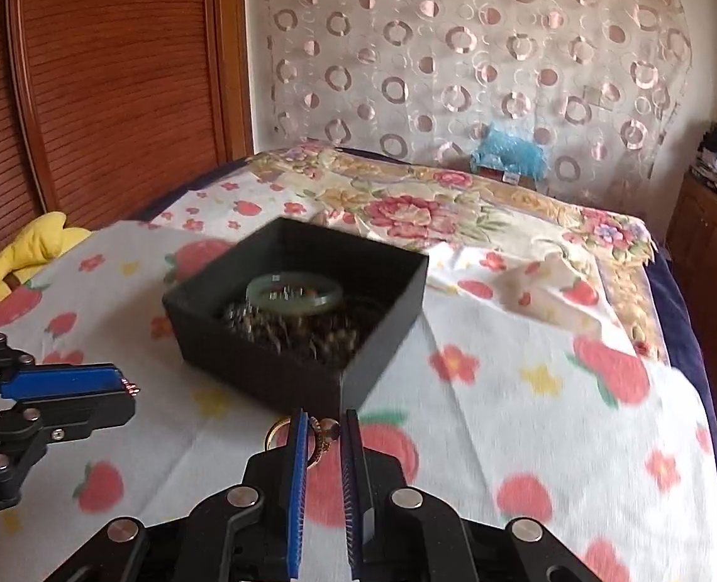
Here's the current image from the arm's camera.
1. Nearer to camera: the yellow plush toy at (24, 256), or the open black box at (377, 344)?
open black box
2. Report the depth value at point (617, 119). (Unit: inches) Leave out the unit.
57.1
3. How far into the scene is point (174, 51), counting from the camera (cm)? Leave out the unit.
93.1
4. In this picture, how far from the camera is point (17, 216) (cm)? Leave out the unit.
64.3
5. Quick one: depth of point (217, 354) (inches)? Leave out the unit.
8.5
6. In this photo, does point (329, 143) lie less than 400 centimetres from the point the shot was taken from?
Yes
